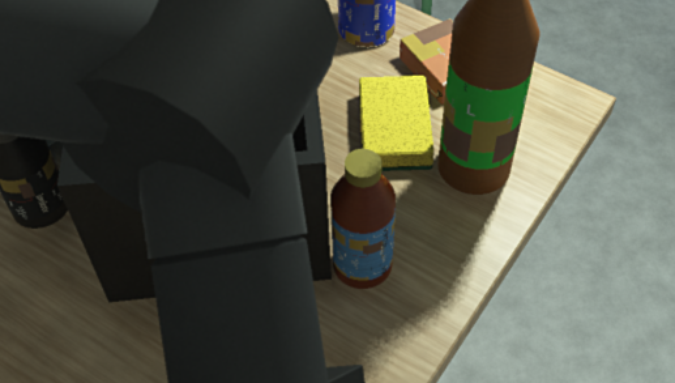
I want to know how far the bottle at (x=362, y=221) is from the camera.
About 711 millimetres from the camera.
Work out how far the bottle at (x=362, y=221) is from the sponge at (x=397, y=122).
roughly 199 millimetres
Camera-to-sponge at (x=397, y=122) range?
Somewhere near 880 millimetres.
How far away does the surface at (x=363, y=123) sit from the point where this was shot?
880 millimetres.
Estimate how far from the lens the surface at (x=133, y=297) is.
Its depth is about 790 millimetres.
Judging from the image, how far is the surface at (x=133, y=297) from the surface at (x=363, y=123)?
Estimated: 280 millimetres.
What's the camera depth reading for the surface at (x=426, y=67)?
About 928 millimetres from the camera.
which one closer to camera, the surface at (x=398, y=73) or the surface at (x=560, y=305)?
The surface at (x=398, y=73), I think.
